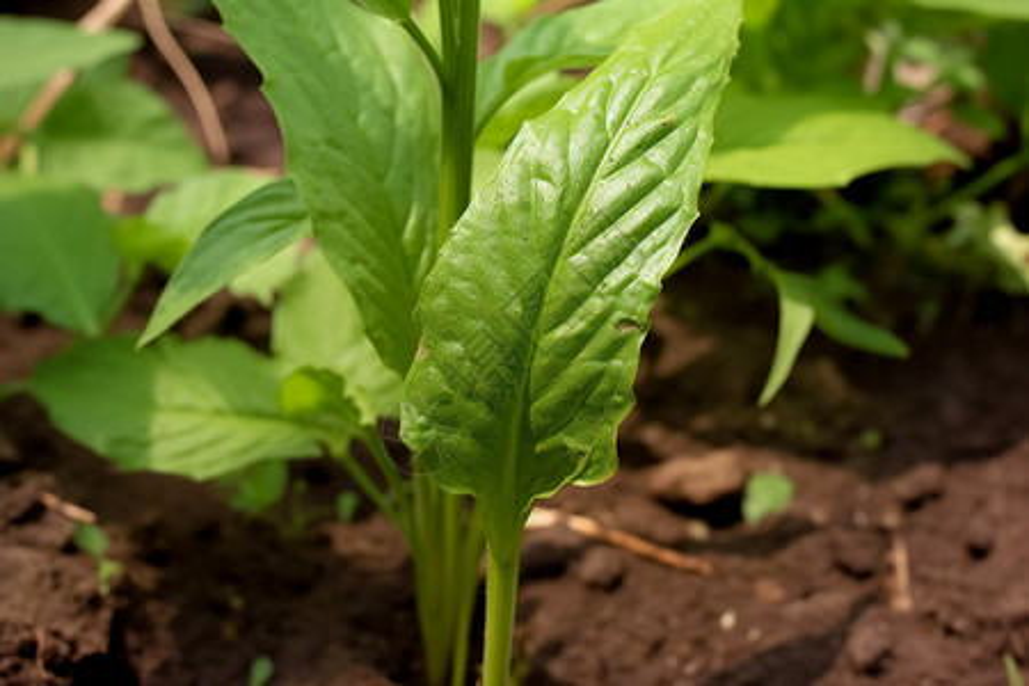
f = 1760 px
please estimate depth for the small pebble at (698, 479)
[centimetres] 61.1 cm
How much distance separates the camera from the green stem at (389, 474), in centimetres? 52.4 cm
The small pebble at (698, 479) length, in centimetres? 3.5 cm
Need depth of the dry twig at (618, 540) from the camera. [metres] 0.595 m
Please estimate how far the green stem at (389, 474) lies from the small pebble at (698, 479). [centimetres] 13.4 cm
